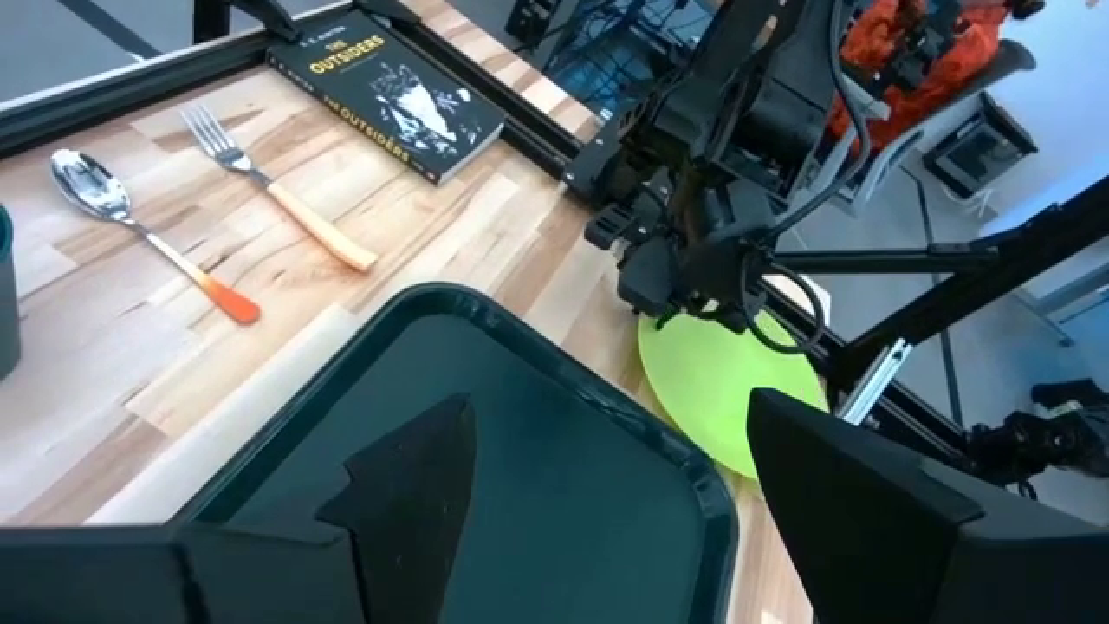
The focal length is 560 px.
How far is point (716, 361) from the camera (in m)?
0.626
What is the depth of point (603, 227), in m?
0.558
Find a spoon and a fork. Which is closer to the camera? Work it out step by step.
Spoon: pixel (94, 191), depth: about 39.0 cm
Fork: pixel (214, 139), depth: about 47.6 cm
Compare the depths: 39.0 < 47.6
Closer: spoon
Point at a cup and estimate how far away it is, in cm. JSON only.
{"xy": [9, 304], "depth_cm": 28.6}
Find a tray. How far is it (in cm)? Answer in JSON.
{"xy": [598, 543], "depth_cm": 43.4}
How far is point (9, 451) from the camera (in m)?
0.301
